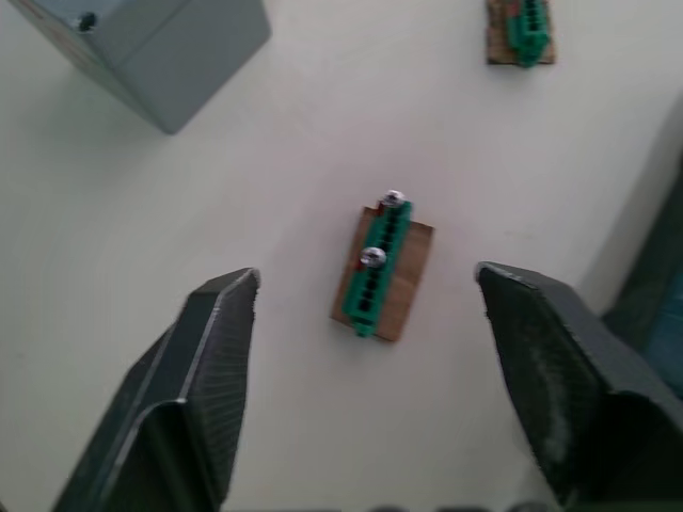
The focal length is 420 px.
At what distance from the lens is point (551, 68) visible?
18.3 cm

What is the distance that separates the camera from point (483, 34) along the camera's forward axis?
19.3 centimetres

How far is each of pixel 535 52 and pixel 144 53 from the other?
15.8cm

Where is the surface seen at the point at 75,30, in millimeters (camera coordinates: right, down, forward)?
(-89, -74, 138)

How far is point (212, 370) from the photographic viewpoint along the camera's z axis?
67mm

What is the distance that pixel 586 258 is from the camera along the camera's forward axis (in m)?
0.15

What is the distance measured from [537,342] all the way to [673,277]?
8.8 cm

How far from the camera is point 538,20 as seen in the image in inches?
6.79

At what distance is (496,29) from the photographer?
18.7cm

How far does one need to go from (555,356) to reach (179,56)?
0.17m

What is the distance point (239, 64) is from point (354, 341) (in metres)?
0.14

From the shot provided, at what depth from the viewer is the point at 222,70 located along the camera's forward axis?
193mm

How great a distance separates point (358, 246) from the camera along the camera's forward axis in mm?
160

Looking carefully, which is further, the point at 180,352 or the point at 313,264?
the point at 313,264

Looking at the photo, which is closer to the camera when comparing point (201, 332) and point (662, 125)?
point (201, 332)

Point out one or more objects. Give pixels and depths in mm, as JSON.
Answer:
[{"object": "small green terminal block", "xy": [384, 267], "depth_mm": 149}]

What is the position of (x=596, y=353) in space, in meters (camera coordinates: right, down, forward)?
(0.038, 0.015, 0.061)
